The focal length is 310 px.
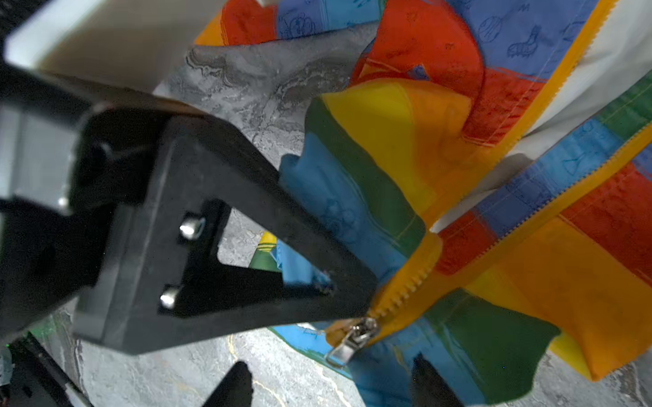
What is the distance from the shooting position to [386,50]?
0.253m

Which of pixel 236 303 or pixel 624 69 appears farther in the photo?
pixel 624 69

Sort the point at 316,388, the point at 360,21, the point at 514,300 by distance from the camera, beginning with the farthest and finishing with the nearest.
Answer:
the point at 360,21, the point at 316,388, the point at 514,300

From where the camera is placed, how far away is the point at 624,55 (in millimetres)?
193

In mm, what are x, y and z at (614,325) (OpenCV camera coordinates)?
(165, 65, 172)

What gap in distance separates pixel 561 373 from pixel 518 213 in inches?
4.38

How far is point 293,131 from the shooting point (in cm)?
29.0

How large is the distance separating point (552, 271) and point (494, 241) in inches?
1.44

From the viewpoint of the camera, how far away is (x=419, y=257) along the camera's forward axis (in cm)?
11.5

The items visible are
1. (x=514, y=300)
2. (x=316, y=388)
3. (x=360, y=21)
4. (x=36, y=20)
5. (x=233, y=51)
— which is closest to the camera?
(x=36, y=20)

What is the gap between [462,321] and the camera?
12.4 centimetres

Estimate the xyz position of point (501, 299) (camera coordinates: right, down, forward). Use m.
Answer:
(0.107, 0.055, 0.184)

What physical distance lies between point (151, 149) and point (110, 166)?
1.2 centimetres

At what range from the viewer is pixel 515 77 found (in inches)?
8.64

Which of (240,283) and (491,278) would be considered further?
(491,278)

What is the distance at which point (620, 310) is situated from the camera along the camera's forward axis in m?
0.172

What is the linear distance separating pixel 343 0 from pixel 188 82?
18.1 cm

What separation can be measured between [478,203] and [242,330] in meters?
0.177

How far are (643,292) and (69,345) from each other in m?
0.476

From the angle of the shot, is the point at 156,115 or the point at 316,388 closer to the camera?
the point at 156,115

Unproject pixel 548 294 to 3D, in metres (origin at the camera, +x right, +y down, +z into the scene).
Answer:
(0.138, 0.053, 0.187)

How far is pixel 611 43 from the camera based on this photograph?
18.8 centimetres

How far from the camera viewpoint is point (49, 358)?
1.051 feet
